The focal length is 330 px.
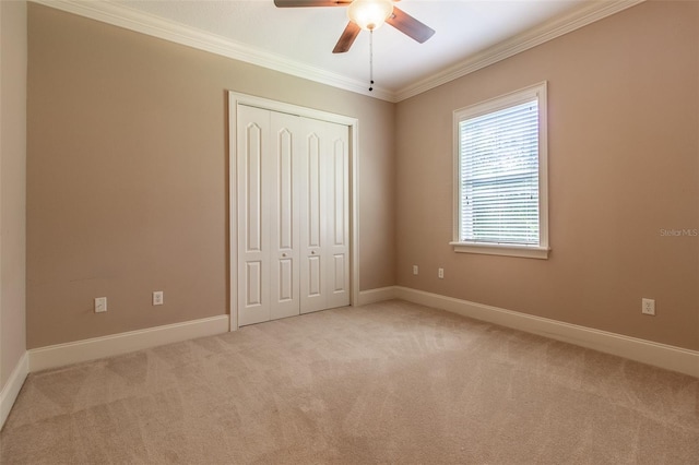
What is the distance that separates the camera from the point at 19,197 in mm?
2367

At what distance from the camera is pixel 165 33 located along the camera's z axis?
311 cm

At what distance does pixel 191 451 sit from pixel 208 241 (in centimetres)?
210

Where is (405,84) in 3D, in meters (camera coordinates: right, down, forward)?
(0.77, -2.02, 4.54)

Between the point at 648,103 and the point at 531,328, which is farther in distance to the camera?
the point at 531,328

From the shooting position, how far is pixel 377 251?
475cm

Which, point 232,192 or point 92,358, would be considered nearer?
point 92,358

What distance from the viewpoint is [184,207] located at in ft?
10.6

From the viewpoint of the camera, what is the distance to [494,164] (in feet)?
12.0

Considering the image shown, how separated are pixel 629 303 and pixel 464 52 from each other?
2.92m

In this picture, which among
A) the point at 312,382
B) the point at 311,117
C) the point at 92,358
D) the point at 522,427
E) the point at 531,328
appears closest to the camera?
the point at 522,427

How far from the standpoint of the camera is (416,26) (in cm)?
242

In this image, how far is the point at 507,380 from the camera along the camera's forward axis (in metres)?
2.36

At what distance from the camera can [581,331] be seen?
2.98 m

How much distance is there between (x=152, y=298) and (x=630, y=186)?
4.23 m

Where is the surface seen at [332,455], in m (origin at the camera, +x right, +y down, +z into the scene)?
(-0.08, 1.07, 1.60)

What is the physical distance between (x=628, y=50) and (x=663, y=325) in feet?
7.19

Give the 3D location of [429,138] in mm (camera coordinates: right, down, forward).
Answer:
(1053, -1239, 4375)

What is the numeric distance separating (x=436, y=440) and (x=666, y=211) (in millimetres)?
2445

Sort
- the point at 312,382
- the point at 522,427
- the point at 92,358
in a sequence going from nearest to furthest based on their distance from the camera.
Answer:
the point at 522,427 < the point at 312,382 < the point at 92,358

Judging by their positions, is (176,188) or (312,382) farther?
(176,188)

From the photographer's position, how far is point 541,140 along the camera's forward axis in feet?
10.6

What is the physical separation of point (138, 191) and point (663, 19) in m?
4.48
